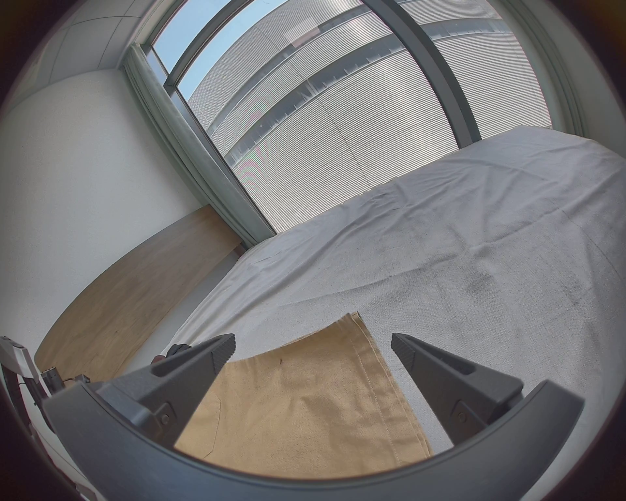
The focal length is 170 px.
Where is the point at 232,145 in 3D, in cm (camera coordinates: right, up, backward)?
(-55.1, 72.2, -98.1)

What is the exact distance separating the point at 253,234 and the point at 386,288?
3.552 feet

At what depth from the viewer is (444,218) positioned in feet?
0.96

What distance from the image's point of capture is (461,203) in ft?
0.95

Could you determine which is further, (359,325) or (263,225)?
(263,225)

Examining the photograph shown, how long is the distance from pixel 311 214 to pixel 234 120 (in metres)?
0.83

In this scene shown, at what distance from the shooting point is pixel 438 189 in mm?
399

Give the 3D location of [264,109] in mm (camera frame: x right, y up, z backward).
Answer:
(-292, 849, -814)

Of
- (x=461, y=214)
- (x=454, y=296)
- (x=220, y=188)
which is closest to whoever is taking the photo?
(x=454, y=296)

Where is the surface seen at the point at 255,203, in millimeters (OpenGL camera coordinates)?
(-415, 340, -1160)

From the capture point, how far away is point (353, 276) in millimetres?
326

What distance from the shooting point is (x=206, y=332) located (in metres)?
0.48

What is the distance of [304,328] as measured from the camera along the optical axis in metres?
0.28

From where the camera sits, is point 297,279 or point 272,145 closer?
point 297,279

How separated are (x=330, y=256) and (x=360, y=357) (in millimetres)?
291

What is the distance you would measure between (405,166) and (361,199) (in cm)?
37.2

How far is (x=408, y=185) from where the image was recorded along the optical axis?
1.806 ft

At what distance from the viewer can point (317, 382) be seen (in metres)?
0.17

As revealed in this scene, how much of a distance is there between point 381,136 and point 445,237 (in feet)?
2.57

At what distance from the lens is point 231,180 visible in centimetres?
106.5

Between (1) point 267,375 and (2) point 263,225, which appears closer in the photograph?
(1) point 267,375

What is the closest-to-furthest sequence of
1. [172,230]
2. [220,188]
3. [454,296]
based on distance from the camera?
1. [454,296]
2. [172,230]
3. [220,188]

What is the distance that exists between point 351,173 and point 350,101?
15.69 inches
